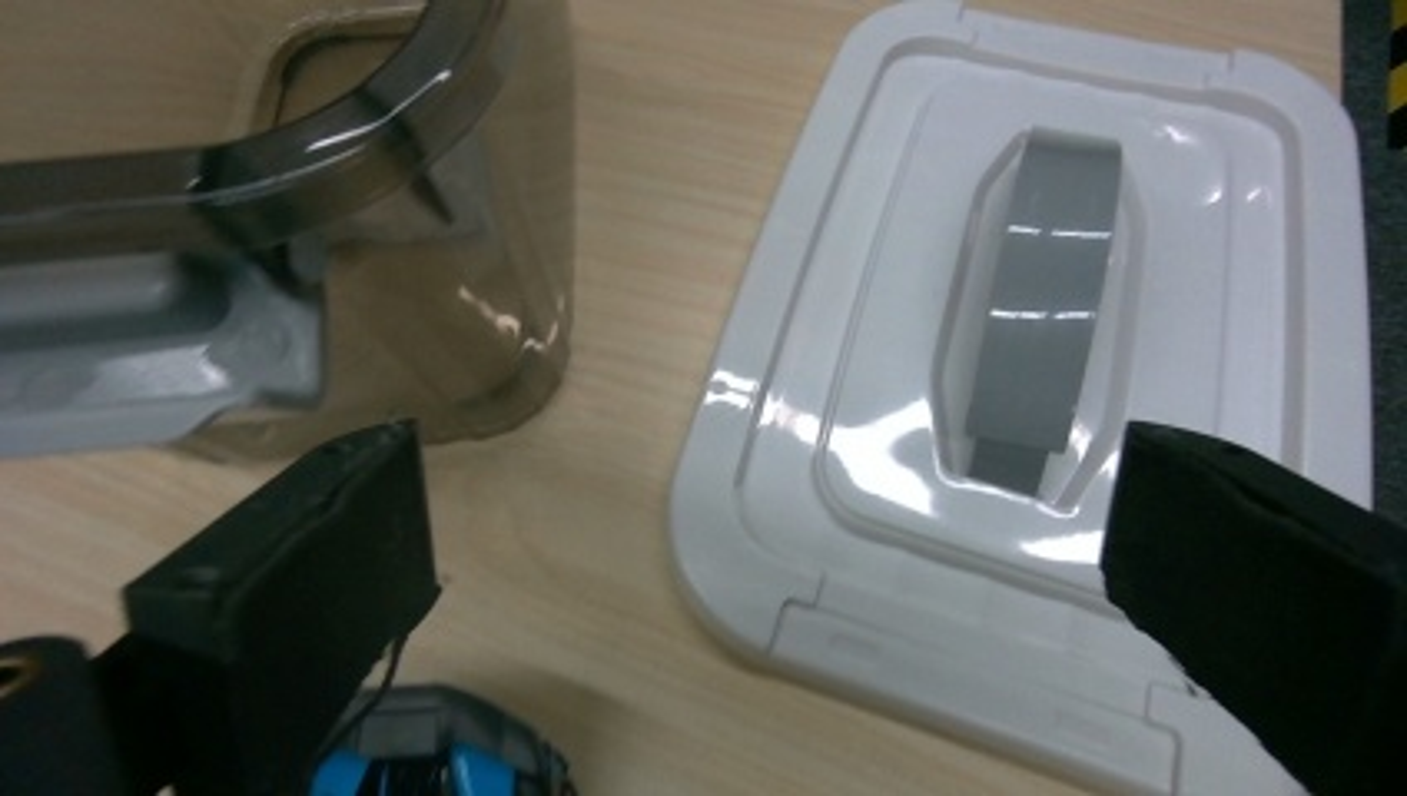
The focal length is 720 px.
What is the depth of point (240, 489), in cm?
21.1
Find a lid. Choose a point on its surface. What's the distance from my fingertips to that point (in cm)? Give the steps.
Where the fingertips would meet: at (759, 439), depth ≈ 11.2 cm
Lid: at (1056, 257), depth ≈ 18.1 cm
Ahead = object depth - fingertip depth = 18.1 - 11.2 = 6.9 cm
Right of the fingertips ≈ 8.1 cm
Down from the fingertips ≈ -4.2 cm
Distance = sqrt(ahead^2 + right^2 + down^2) = sqrt(6.9^2 + 8.1^2 + (-4.2)^2) = 11.4 cm
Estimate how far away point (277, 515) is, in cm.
6.6
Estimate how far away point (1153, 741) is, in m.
0.164
